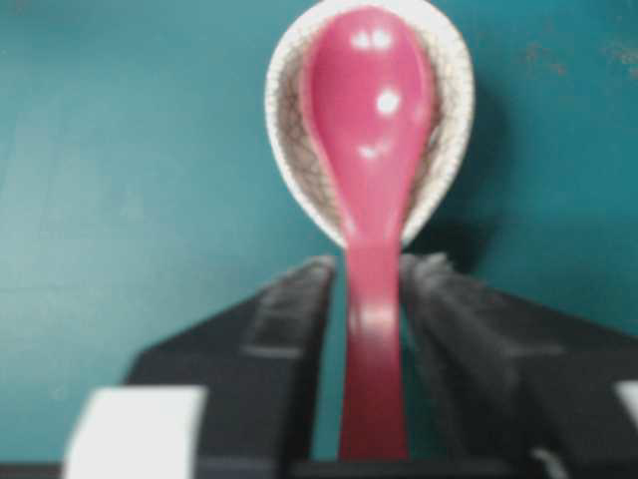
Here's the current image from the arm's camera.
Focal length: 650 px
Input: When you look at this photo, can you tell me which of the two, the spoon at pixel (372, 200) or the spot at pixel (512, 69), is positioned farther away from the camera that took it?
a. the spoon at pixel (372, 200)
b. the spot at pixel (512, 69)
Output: b.
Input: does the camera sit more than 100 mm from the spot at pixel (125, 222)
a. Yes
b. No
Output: a.
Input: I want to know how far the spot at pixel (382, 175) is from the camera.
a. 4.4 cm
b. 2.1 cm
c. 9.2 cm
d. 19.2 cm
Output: d.
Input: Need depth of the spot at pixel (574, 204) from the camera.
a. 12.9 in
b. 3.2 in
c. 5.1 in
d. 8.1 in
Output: d.
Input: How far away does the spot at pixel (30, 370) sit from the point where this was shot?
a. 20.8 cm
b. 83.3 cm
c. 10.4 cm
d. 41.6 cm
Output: a.
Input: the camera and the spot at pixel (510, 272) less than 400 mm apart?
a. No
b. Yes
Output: b.
